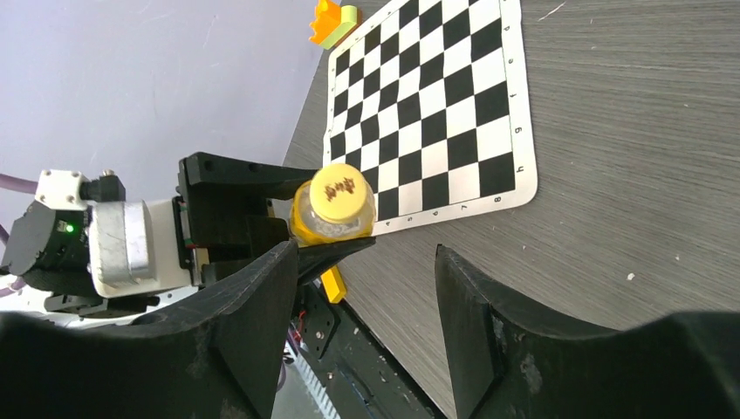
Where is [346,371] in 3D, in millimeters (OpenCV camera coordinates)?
(-31, 197, 461)

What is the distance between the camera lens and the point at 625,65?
283 mm

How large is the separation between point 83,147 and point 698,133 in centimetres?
77.5

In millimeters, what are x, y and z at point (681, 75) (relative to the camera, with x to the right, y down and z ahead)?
(211, -92, 255)

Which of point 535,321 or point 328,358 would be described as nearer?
point 535,321

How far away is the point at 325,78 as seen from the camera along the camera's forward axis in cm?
64.2

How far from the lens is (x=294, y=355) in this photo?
1.843ft

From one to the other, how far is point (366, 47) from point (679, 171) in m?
0.44

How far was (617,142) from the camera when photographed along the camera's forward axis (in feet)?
0.91

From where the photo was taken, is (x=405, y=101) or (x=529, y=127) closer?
(x=529, y=127)

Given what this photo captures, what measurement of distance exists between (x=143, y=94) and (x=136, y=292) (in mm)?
537

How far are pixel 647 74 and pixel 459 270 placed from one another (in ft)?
0.86

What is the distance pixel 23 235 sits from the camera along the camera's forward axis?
24.2cm

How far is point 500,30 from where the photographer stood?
14.83 inches

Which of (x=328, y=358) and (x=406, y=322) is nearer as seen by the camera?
(x=406, y=322)

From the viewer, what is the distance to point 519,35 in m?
0.36

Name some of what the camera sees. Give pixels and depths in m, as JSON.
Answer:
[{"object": "round yellow screw cap", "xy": [343, 191], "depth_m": 0.192}]

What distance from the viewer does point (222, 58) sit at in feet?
2.18
